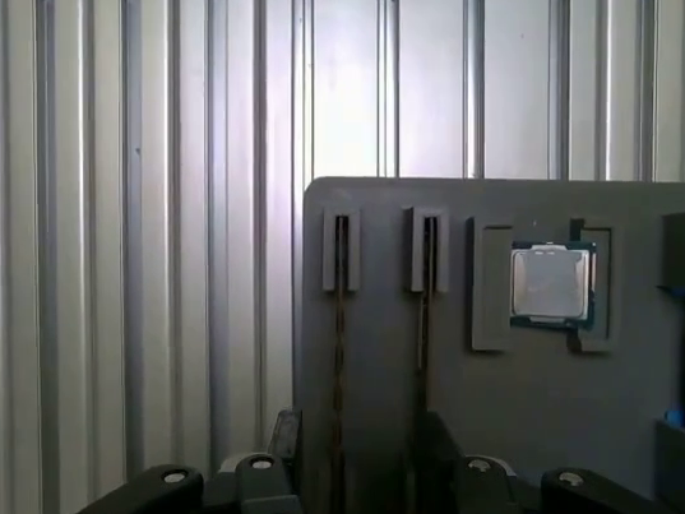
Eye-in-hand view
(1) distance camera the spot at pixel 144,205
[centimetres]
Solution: 22.9cm
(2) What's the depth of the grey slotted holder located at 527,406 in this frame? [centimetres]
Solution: 22.8cm
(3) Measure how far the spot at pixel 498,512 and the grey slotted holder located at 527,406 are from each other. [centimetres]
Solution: 15.1cm
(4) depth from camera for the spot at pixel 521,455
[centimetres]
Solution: 22.7cm
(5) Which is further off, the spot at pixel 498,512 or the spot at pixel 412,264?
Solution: The spot at pixel 412,264
